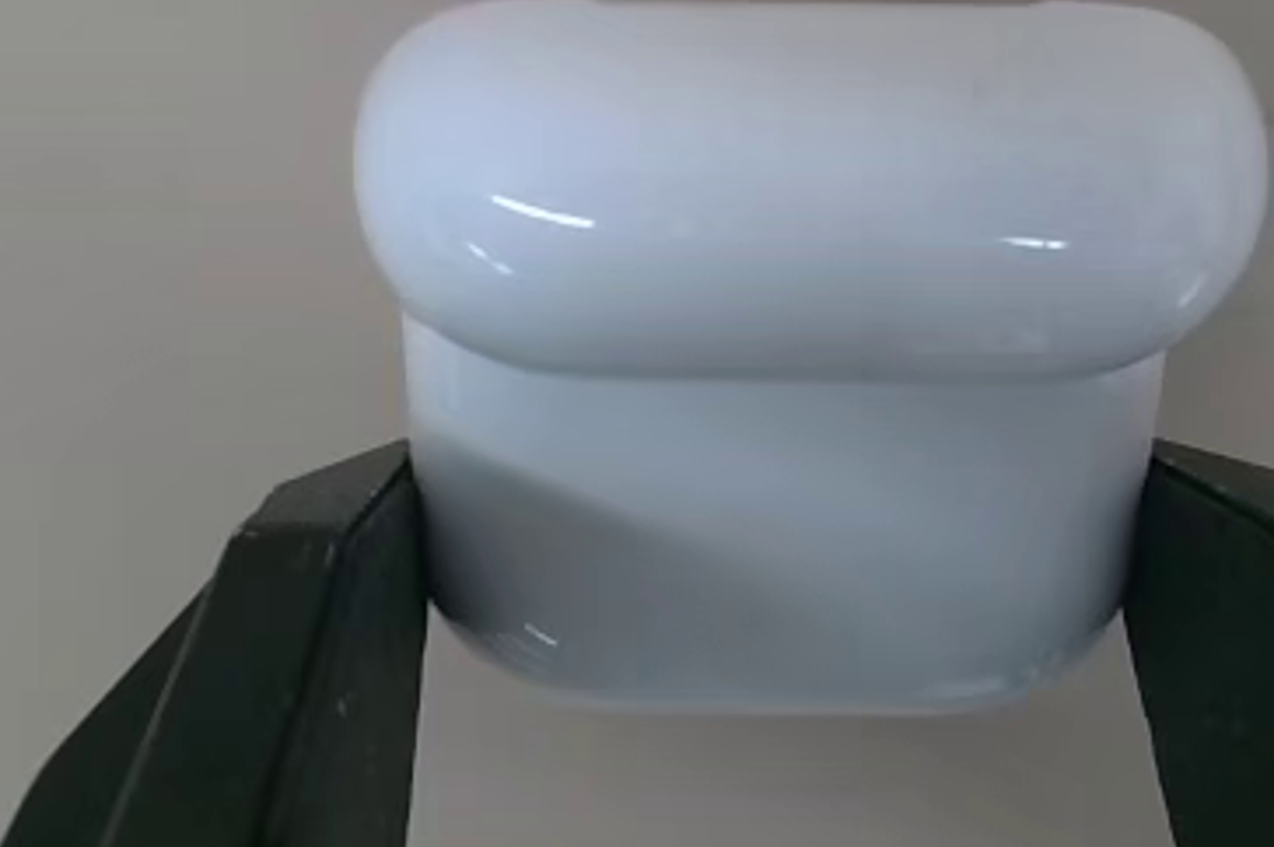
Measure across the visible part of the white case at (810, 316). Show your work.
True span ≈ 4.5 cm
Edge pixels: (807, 708), (813, 4)
Apparent span = √((813 - 807)² + (708 - 4)²) = 704 px
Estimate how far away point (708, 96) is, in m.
0.073
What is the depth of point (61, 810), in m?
0.064
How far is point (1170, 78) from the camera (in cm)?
7.3
